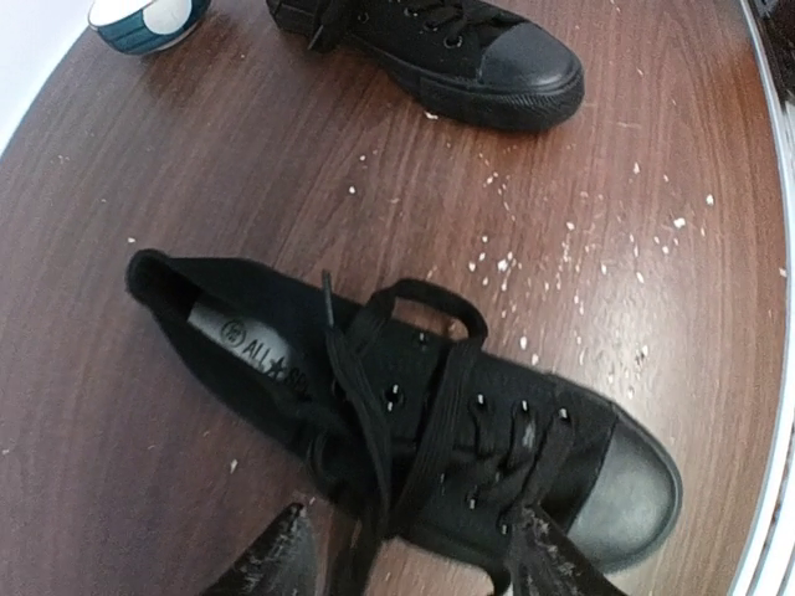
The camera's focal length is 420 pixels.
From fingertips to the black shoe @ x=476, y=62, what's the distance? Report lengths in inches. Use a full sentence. Distance from the claw tips to the black shoe @ x=476, y=62 is estimated at 8.3 inches.
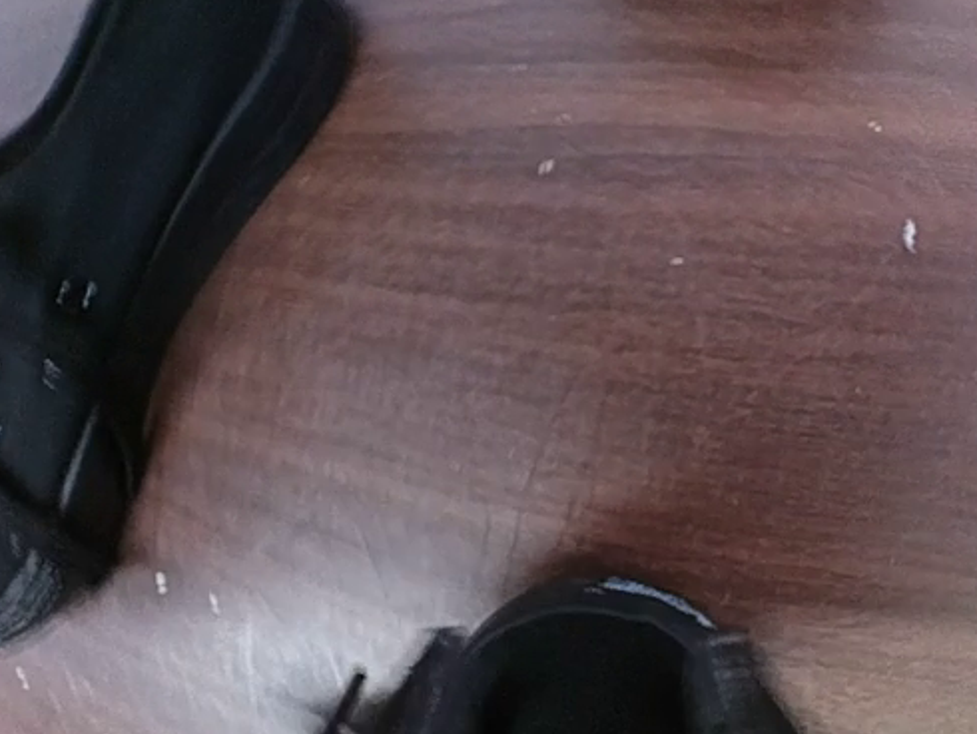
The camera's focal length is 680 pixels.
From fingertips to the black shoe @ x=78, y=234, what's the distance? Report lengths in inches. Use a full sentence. Distance from the claw tips to the black shoe @ x=78, y=234 is estimated at 5.4 inches.
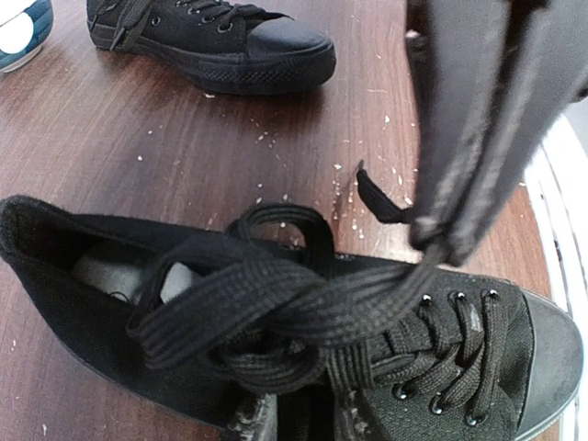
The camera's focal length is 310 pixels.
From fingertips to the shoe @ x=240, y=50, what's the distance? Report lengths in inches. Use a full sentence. Distance from the claw tips to the shoe @ x=240, y=50 is estimated at 7.3 inches.
